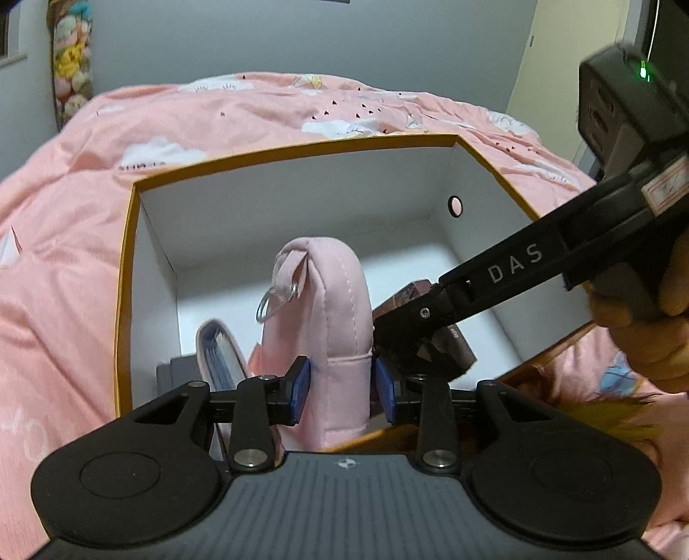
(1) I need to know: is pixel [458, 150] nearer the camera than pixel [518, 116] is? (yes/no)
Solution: yes
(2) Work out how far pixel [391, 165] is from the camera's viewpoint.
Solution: From the viewpoint of this photo, pixel [391, 165] is 28.1 centimeters away.
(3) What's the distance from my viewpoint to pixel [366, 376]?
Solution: The photo places pixel [366, 376] at a depth of 12.8 centimeters.
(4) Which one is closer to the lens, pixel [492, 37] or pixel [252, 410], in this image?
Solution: Of pixel [492, 37] and pixel [252, 410], the shallower in depth is pixel [252, 410].
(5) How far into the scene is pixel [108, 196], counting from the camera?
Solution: The distance between the camera and pixel [108, 196] comes out to 28.6 centimeters.
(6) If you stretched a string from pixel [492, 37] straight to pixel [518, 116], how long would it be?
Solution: Measured in 3D, the distance from pixel [492, 37] to pixel [518, 116] is 68.6 centimeters.
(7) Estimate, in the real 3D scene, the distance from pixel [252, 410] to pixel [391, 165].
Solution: The real-world distance between pixel [252, 410] and pixel [391, 165] is approximately 25.7 centimeters.
